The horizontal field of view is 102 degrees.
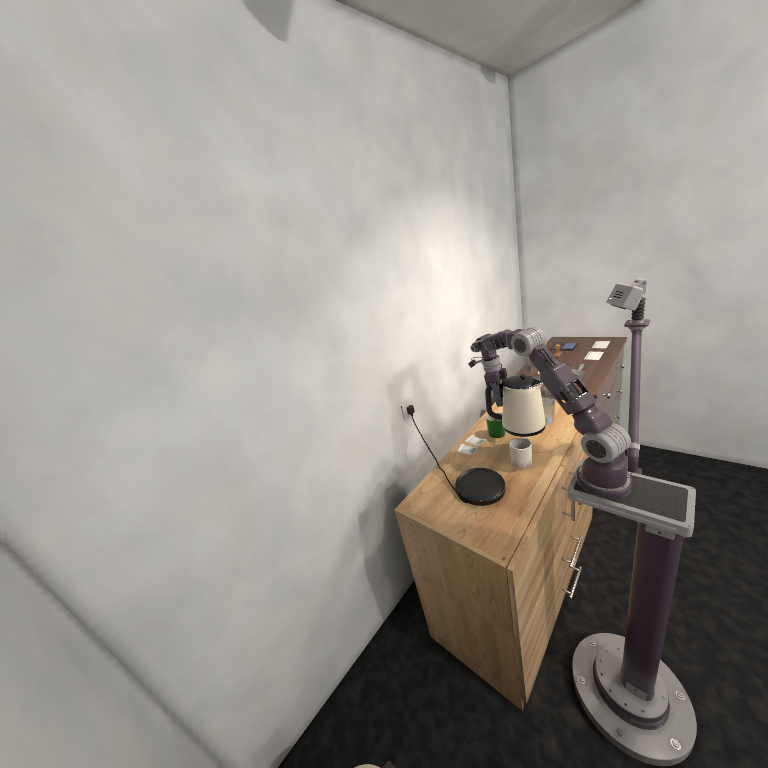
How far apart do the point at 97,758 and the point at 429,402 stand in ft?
4.817

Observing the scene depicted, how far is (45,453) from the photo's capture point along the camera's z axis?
0.671 meters

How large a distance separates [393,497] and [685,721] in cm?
123.8

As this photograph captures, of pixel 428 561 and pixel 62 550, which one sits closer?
pixel 62 550

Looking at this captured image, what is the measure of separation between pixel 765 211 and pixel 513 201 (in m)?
1.221

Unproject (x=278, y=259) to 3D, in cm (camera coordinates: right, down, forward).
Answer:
(-33.8, -39.8, 99.5)

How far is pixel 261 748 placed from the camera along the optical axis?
1.149m

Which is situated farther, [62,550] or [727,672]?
[727,672]

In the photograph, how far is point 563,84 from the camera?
176.0 centimetres

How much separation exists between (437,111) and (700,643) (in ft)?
8.405

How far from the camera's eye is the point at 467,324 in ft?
6.172

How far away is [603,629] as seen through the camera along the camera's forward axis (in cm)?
136.8

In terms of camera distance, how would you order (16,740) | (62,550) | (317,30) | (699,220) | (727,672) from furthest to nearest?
1. (699,220)
2. (727,672)
3. (317,30)
4. (62,550)
5. (16,740)

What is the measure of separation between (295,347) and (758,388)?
2.535 meters

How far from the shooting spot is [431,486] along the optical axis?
1.250 m

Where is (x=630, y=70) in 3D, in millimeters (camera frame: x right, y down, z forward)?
(1252, -1592, 1579)

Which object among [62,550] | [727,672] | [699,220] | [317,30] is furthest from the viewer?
[699,220]

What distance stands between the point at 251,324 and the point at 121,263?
0.324 m

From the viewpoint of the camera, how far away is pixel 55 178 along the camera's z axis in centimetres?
63.9

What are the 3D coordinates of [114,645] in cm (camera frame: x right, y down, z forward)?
(-68.9, 66.9, 79.5)

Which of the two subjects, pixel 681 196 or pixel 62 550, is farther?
pixel 681 196

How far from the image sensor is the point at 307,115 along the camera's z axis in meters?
1.013

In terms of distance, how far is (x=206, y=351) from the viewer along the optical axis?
87.5 cm
